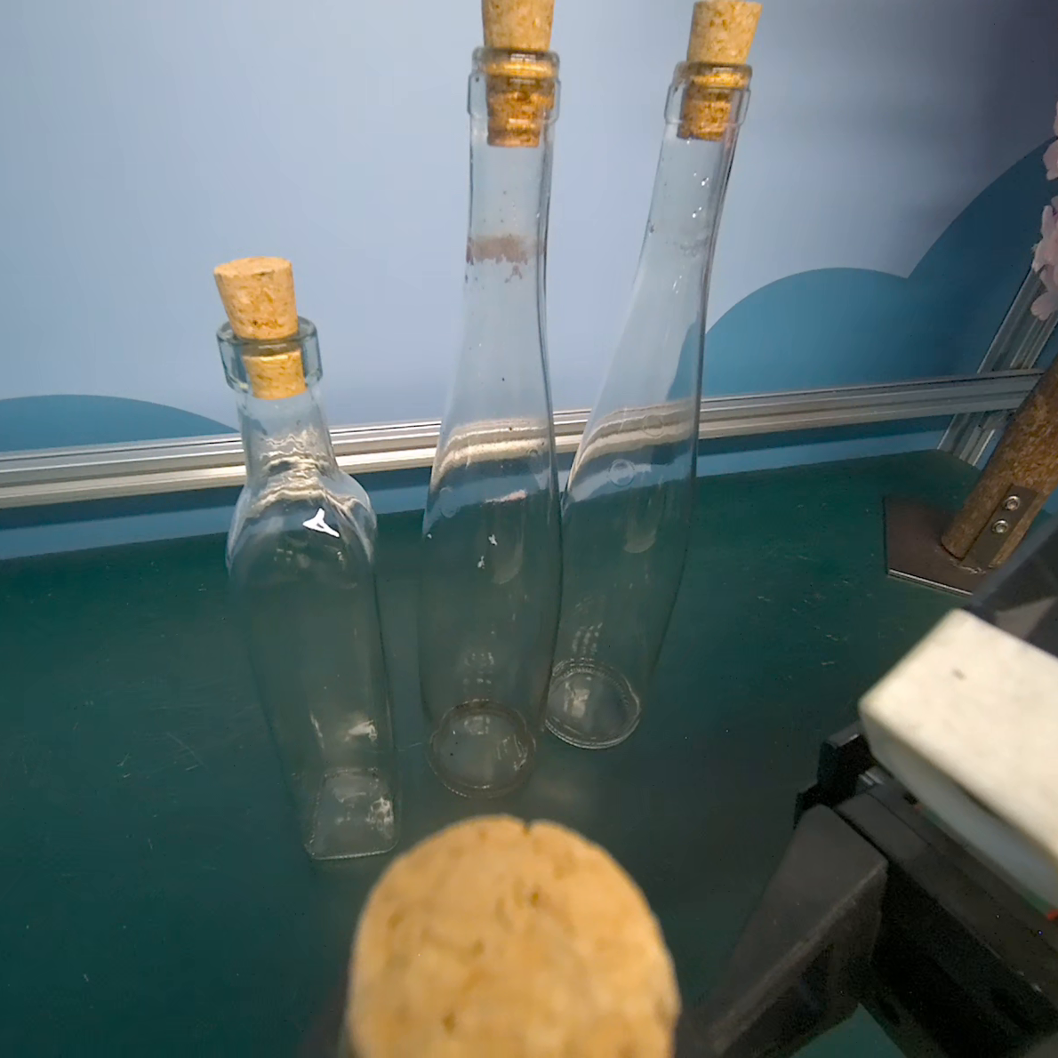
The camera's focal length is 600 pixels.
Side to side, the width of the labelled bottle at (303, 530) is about 5.0 centimetres.
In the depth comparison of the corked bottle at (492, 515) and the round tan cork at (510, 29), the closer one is the round tan cork.
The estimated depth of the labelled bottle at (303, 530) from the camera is 20.3 centimetres.
